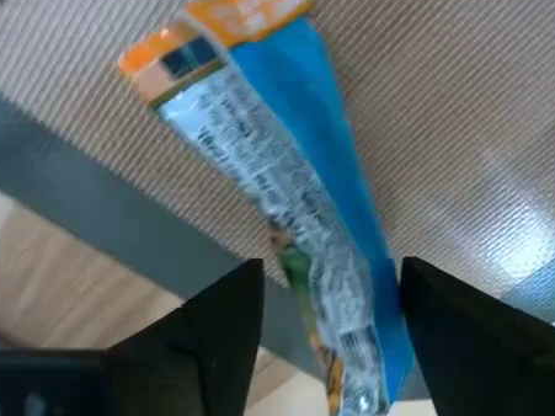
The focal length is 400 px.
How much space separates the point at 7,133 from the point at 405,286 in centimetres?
10.8

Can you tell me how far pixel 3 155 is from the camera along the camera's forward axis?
0.354ft

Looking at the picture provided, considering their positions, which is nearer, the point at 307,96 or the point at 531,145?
the point at 307,96

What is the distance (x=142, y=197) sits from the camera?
4.45 inches

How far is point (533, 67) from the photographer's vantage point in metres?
0.09

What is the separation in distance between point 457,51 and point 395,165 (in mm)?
31

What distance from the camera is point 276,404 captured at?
0.16 m

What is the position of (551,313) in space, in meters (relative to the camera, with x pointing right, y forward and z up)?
(0.094, 0.131, -0.036)

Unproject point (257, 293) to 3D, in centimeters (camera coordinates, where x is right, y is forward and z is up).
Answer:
(-0.5, 9.4, -2.0)

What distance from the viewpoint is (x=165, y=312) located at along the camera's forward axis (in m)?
0.13

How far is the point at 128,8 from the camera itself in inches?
3.51

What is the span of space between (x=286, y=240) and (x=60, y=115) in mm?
65

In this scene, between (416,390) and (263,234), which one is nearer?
(263,234)

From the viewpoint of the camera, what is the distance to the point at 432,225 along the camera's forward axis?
115 mm

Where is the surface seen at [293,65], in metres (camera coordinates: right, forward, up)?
(0.003, 0.080, 0.029)

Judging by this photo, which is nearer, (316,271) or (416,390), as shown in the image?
(316,271)

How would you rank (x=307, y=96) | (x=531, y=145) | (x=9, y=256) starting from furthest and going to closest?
(x=9, y=256), (x=531, y=145), (x=307, y=96)

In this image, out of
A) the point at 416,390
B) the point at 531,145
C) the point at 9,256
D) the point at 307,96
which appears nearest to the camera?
the point at 307,96

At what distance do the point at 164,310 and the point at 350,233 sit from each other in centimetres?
7.6

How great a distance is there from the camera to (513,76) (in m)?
0.09

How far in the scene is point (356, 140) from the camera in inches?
4.04

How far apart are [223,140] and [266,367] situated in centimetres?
10.0
